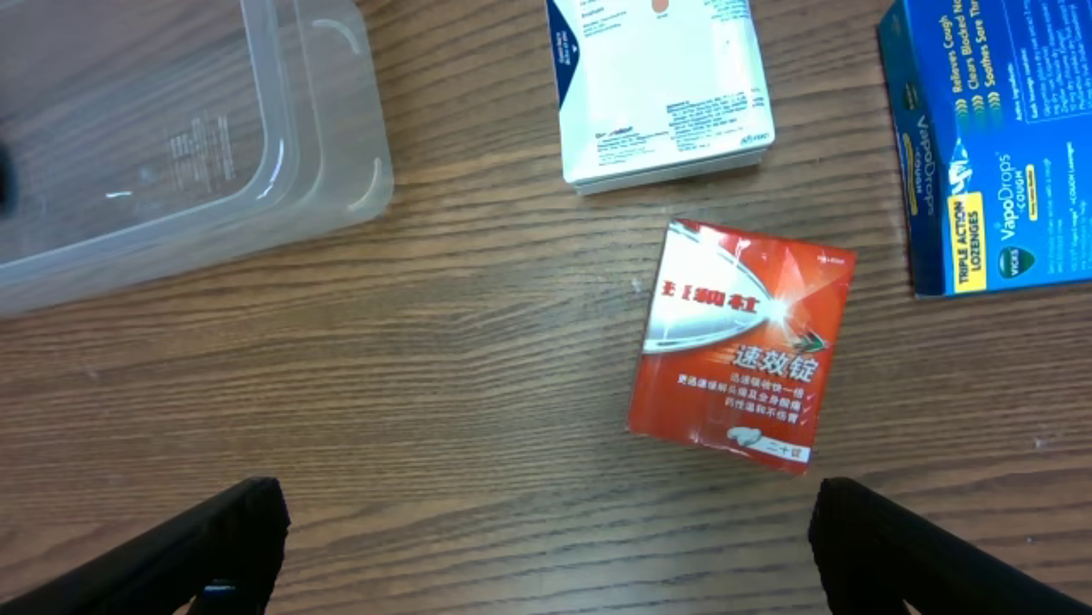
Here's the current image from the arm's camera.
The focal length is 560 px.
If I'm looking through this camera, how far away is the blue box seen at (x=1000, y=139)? 18.7 centimetres
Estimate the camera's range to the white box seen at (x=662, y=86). 20.9 centimetres
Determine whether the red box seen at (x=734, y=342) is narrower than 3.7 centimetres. no
